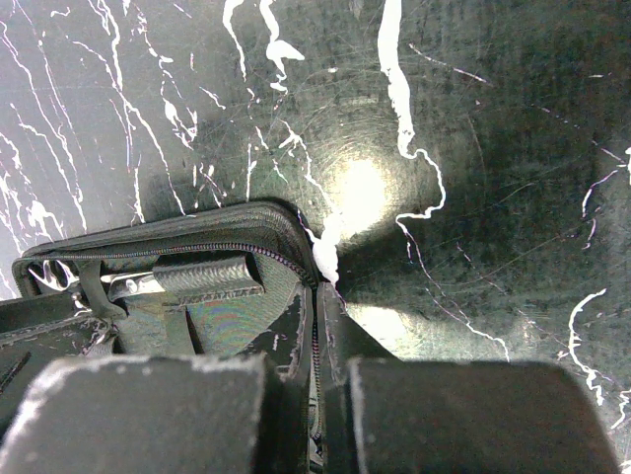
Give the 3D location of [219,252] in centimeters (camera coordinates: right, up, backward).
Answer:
(-4.2, -0.5, -16.2)

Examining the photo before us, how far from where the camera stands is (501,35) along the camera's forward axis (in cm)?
9.8

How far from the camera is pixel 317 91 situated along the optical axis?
125 mm

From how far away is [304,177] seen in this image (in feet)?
0.46

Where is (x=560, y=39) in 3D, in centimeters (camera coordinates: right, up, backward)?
(5.9, 4.9, -9.3)

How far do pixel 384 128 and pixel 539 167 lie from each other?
0.149 ft

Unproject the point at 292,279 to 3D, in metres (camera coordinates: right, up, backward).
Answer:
(-0.011, -0.015, -0.154)

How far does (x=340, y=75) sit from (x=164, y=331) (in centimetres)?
16.2

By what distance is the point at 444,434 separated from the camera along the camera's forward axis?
0.097 feet

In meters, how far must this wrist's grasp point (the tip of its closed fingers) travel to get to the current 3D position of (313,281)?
0.004

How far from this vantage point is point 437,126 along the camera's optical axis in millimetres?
113

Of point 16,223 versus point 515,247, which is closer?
point 515,247

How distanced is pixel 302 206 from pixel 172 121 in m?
0.07

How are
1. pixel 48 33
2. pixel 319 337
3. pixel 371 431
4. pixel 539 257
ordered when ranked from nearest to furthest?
pixel 371 431, pixel 319 337, pixel 539 257, pixel 48 33

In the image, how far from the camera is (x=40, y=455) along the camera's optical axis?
0.03 metres

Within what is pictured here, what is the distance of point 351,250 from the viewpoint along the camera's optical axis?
14.1 centimetres

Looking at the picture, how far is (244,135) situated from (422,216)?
7.2 cm

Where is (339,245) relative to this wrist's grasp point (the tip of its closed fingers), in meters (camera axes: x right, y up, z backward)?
(0.009, 0.018, 0.007)

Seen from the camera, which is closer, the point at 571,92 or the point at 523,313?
the point at 571,92

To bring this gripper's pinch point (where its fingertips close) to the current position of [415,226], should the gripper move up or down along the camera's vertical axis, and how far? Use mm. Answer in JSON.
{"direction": "up", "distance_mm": 24}

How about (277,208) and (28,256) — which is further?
(28,256)

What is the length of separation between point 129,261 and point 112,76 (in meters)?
0.09

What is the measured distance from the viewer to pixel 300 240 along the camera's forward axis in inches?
5.75

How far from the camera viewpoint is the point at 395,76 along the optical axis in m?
0.11

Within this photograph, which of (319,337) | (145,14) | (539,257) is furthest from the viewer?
(145,14)

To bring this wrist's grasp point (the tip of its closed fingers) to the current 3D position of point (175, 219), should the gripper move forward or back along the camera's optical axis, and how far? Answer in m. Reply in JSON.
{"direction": "forward", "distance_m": 0.026}

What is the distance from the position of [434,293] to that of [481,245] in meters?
0.02
